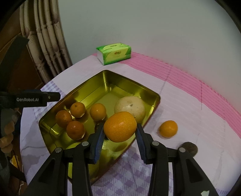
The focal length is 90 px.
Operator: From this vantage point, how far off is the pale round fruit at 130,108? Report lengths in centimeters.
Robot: 17.2
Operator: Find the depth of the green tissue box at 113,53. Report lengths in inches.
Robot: 13.5
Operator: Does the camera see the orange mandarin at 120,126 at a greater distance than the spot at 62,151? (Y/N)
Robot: Y
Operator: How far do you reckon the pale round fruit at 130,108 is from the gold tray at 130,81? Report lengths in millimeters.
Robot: 79
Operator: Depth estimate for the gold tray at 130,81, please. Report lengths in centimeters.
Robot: 22.1
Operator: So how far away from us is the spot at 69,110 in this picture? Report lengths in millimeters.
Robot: 224
